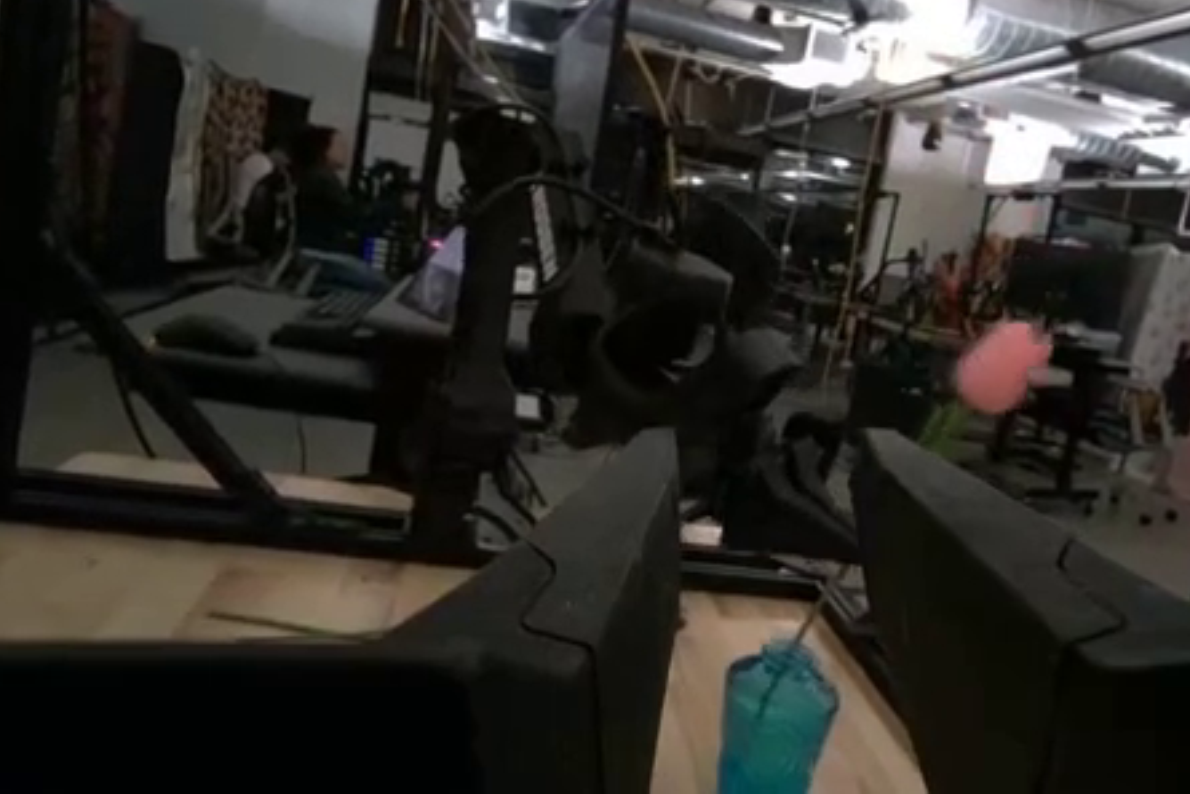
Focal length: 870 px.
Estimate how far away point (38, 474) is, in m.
0.738
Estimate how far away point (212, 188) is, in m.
5.176
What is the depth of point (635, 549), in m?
0.074
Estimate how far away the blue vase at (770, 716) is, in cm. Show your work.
Actual span ≈ 6.4 cm
Edge pixels: (723, 716), (833, 716)
Apparent span = 833 - 723 = 110 px
Depth = focal length * actual span / apparent span = 870 * 6.4 / 110 = 50.6 cm
